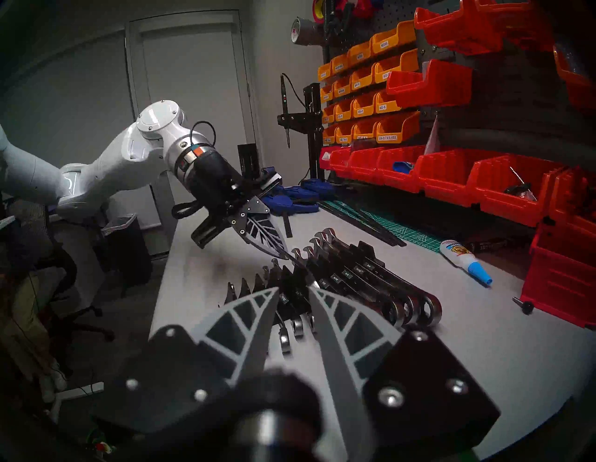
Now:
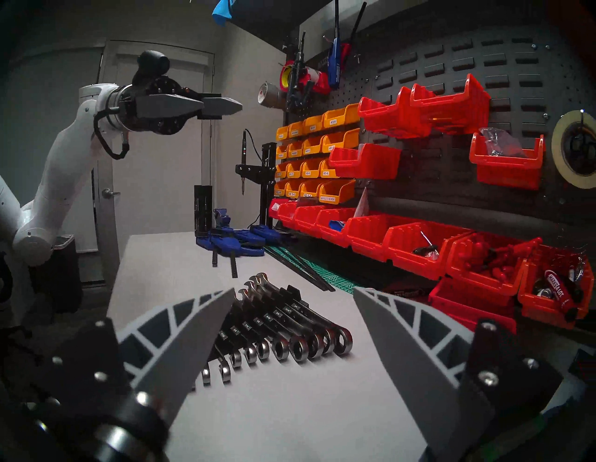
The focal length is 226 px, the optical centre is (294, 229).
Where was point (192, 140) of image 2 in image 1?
[231, 100]
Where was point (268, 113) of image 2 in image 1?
[305, 54]
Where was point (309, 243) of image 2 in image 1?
[367, 194]
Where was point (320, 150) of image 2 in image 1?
[373, 81]
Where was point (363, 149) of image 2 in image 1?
[429, 67]
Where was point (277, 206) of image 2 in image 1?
[328, 155]
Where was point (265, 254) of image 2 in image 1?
[321, 210]
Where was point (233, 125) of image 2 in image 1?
[269, 78]
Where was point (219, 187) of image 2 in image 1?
[264, 144]
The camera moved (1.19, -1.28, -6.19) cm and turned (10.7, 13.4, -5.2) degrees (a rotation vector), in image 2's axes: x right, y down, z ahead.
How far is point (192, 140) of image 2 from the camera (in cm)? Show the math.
Match in image 1: (231, 100)
Lens distortion: small
Corrected for the turn = (231, 100) rotated by (-10.7, -13.4, 5.2) degrees = (188, 135)
Disparity in y = 135 - 140 = -5 px, too small to triangulate
Depth by eye: about 217.9 cm
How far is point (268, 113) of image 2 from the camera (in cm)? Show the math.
Match in image 1: (305, 54)
Lens distortion: too large to triangulate
Depth by eye: about 131.1 cm
